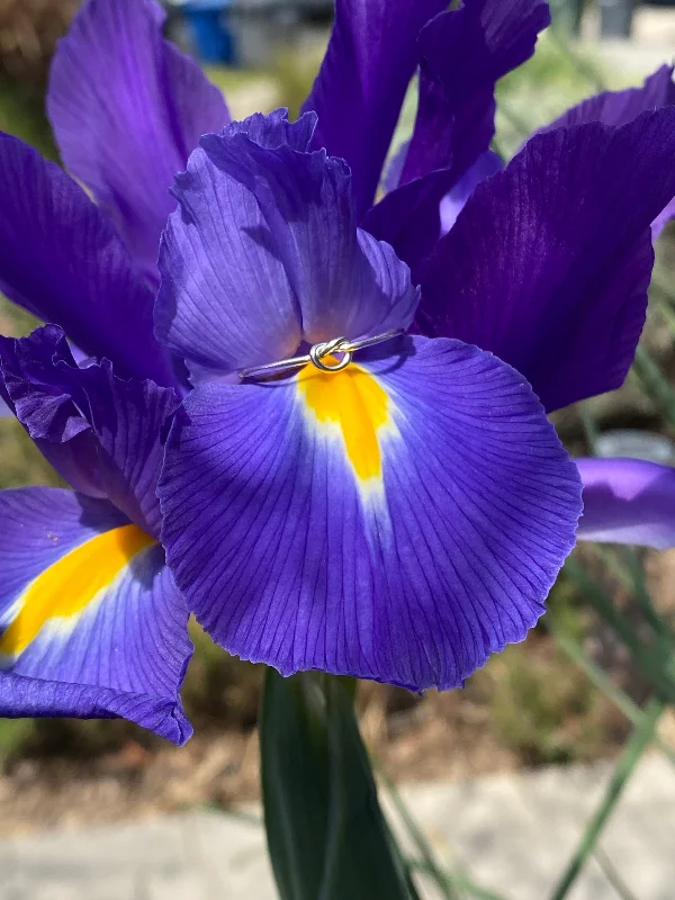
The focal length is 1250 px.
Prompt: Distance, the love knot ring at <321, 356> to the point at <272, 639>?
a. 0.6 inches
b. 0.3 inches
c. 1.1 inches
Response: c.

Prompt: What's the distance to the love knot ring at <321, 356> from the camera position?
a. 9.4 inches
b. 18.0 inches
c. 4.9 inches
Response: c.

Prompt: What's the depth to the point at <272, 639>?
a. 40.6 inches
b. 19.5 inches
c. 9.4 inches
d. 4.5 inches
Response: d.

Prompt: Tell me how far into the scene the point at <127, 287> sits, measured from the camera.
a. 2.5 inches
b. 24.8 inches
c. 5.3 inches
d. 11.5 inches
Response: c.

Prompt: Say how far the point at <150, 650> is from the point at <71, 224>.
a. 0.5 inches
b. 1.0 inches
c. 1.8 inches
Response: c.

